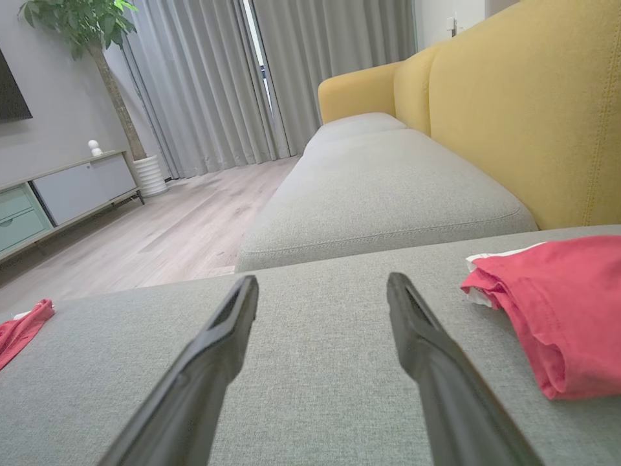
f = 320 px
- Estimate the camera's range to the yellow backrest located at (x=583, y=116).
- Roughly 44.6 centimetres.
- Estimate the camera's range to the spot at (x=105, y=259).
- Roughly 179.6 centimetres.
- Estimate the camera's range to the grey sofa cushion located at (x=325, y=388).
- Roughly 21.7 centimetres.
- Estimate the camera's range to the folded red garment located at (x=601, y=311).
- Roughly 16.4 centimetres.
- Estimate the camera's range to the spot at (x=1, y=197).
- Roughly 182.7 centimetres.
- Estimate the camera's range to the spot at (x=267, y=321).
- Roughly 30.4 centimetres.
